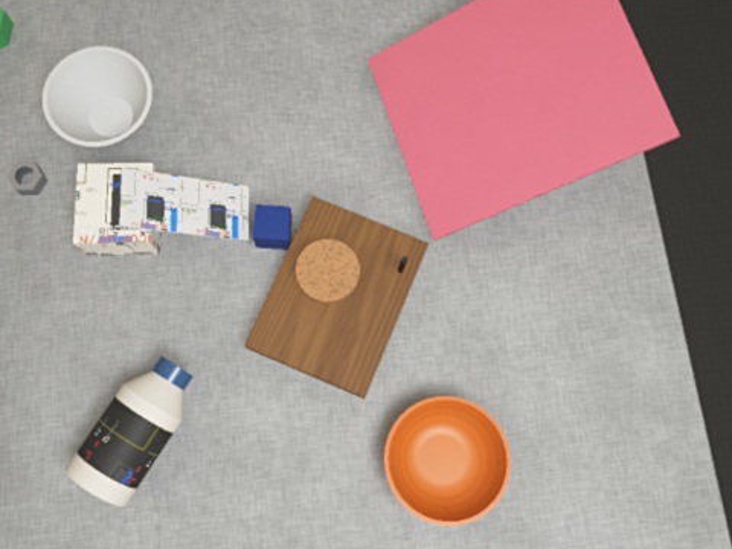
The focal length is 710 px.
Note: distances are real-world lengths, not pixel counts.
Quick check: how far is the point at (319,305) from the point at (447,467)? 164 millimetres
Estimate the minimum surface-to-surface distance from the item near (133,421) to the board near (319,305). 46 millimetres
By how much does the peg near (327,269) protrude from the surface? 9 millimetres
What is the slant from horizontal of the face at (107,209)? 0°
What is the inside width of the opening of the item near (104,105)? 82 millimetres
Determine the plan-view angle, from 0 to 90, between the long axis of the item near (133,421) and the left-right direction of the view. 59°
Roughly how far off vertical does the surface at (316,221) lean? 90°
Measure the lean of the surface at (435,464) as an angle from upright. 90°
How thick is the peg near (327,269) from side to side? 52 millimetres
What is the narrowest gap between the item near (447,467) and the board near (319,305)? 33 millimetres
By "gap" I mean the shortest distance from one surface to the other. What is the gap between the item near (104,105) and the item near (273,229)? 114 millimetres
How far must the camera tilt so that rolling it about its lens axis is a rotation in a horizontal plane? 15°
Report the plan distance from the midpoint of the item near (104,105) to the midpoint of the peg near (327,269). 237 millimetres
